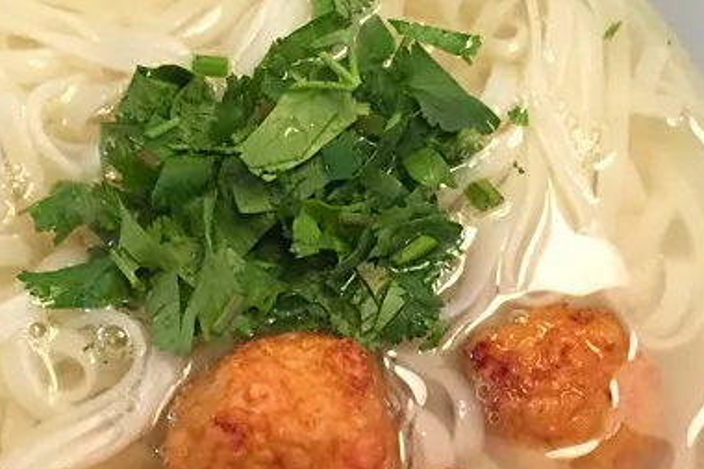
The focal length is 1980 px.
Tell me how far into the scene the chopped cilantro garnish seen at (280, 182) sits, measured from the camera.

approximately 33.5 cm

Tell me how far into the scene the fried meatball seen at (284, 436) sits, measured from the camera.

approximately 31.4 cm

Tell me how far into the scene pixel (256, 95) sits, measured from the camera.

approximately 34.4 cm

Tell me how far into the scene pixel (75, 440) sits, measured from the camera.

approximately 33.9 cm

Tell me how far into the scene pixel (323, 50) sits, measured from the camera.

approximately 35.1 cm

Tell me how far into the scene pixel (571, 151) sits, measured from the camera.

approximately 37.4 cm

